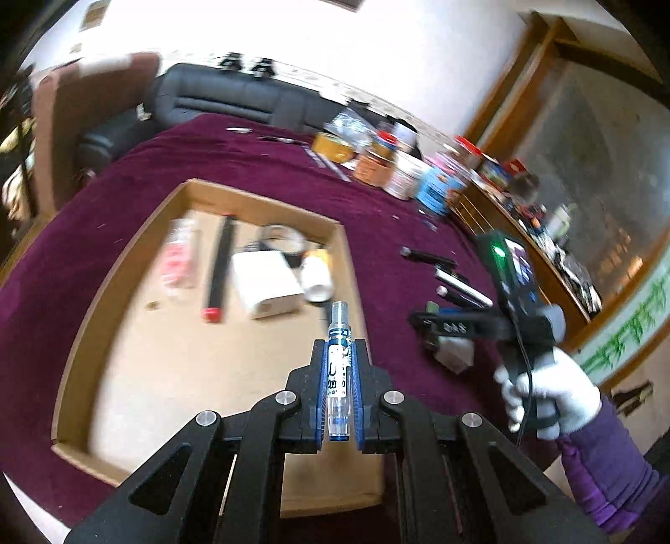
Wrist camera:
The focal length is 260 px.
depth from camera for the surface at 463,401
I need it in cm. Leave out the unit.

24.5

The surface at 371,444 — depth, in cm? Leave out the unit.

6.3

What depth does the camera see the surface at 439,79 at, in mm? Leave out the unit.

1294

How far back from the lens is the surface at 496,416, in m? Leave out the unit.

0.247

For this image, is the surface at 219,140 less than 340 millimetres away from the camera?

Nope

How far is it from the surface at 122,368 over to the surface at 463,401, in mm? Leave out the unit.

327

